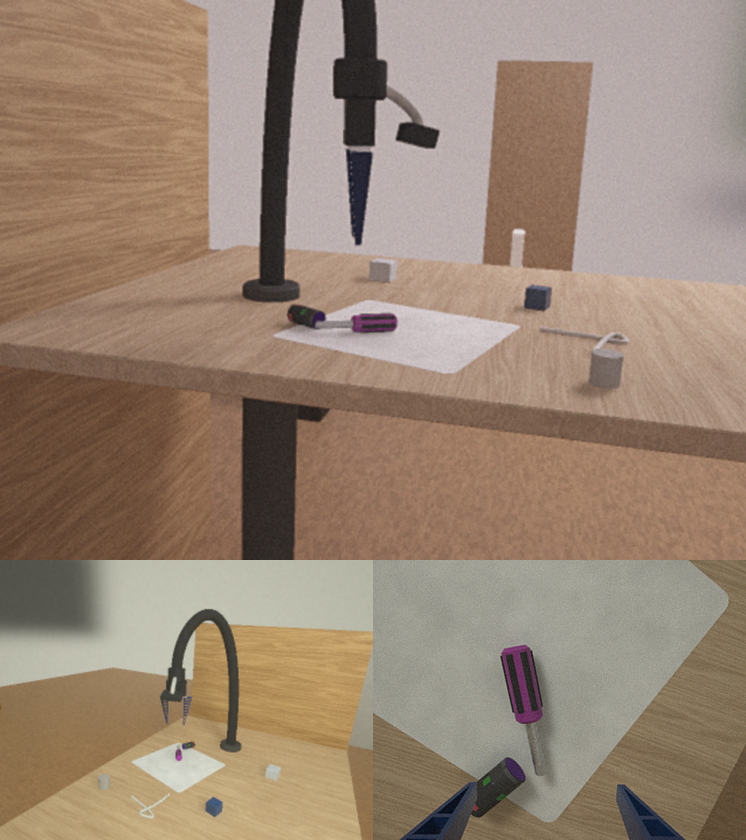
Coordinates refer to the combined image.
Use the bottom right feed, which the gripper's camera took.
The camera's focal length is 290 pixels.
The estimated distance from the battery near column 497, row 785 to pixel column 482, row 807 is 2.4 cm.
The image puts the battery near column 497, row 785 at a depth of 23.6 cm.
Pixel column 418, row 667 is at a depth of 24.2 cm.
The image puts the screwdriver near column 525, row 697 at a depth of 22.4 cm.
Between pixel column 742, row 815 and pixel column 469, row 561, the nearer to the camera turns out to be pixel column 469, row 561.
Looking through the camera, pixel column 429, row 707 is about 24.9 cm away.
